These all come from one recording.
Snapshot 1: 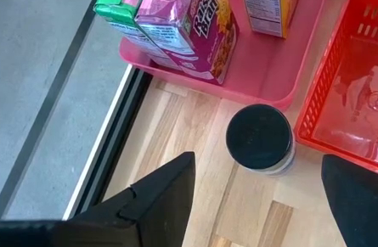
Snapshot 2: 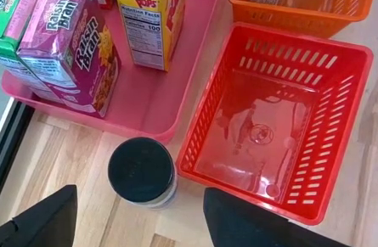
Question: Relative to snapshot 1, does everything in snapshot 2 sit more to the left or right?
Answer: left

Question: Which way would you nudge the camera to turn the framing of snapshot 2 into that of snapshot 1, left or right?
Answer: left

